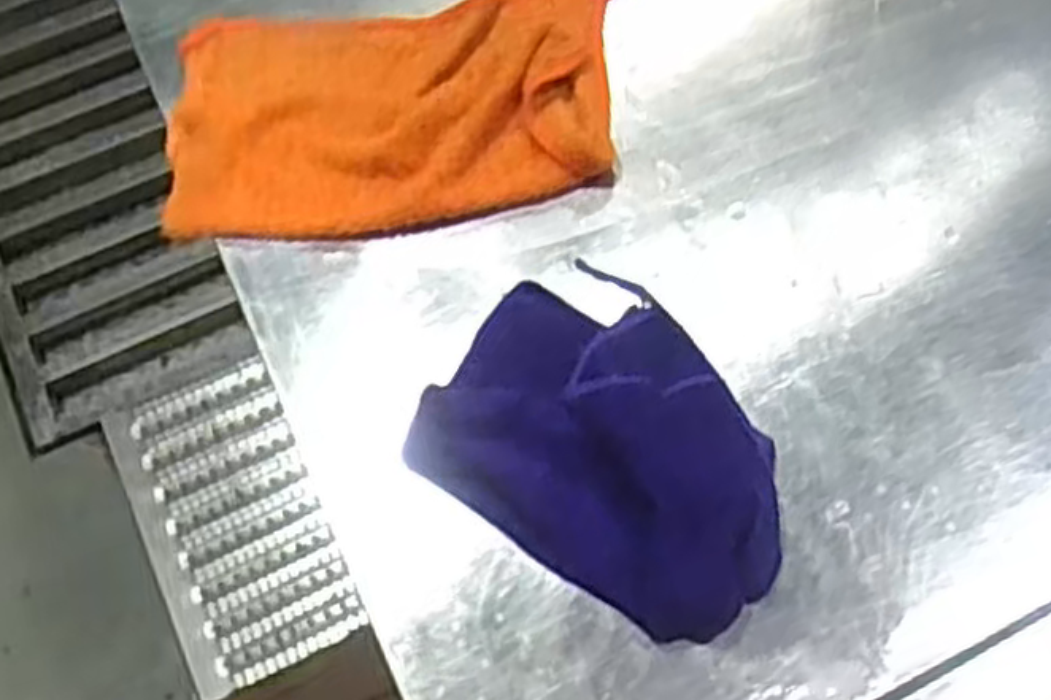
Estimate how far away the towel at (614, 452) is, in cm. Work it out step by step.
Opposite edges: (471, 343), (779, 571)
Actual size ≈ 19.3 cm
Size in the image = sqrt((779 - 471)^2 + (571 - 343)^2) = 383 px
Focal length ≈ 1140 px
Depth = focal length * actual size / size in the image = 1140 * 19.3 / 383 = 57.4 cm
